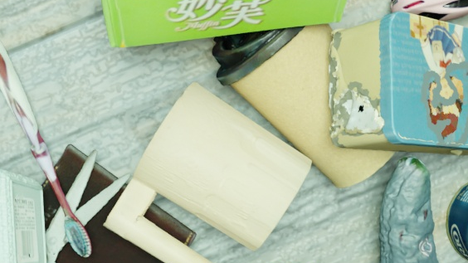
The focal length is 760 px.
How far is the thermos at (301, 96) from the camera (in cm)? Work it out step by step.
Edge pixels: (265, 31), (344, 187)
Real size parallel to the image plane ≈ 12.8 cm
Size in the image = √((344 - 265)² + (187 - 31)²) = 175 px
Distance = focal length · real size / size in the image = 760 · 12.8 / 175 = 55.6 cm
